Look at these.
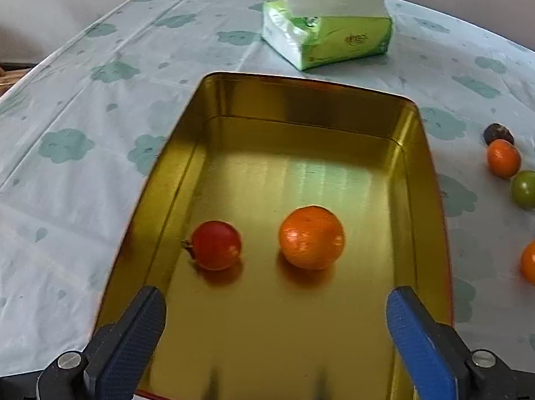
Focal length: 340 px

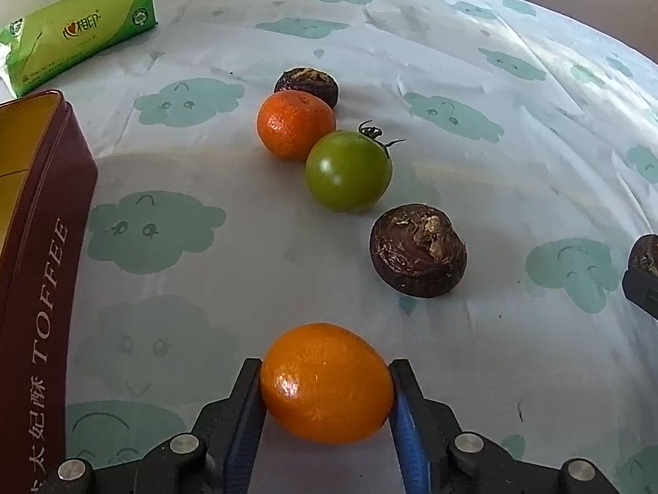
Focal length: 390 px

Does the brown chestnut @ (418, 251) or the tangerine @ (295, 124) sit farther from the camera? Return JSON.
{"estimate": "tangerine"}
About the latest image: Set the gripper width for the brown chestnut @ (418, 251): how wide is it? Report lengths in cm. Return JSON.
{"estimate_cm": 3.4}
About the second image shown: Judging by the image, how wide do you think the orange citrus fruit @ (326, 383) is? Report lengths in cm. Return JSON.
{"estimate_cm": 3.7}
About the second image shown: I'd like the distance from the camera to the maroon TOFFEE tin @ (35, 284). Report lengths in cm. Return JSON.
{"estimate_cm": 10.7}
